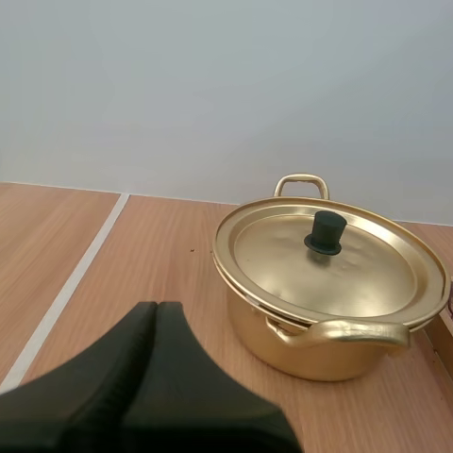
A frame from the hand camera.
Input: With the gripper opened to 0.33 inches, will the black knob at (328,224) fit between the fingers? (yes/no)
Output: no
Input: How big is the black knob at (328,224) along its longest side?
Output: About 1.2 inches.
Input: What distance separates the black knob at (328,224) from the camera?
Output: Its depth is about 10.3 inches.
Input: Please compute the straight-line distance between the lid at (284,259) and the black knob at (328,224).
Output: Somewhere around 1.6 inches.
Input: Tell me how far into the scene the lid sits, measured from the camera.
Output: Roughly 10.5 inches.
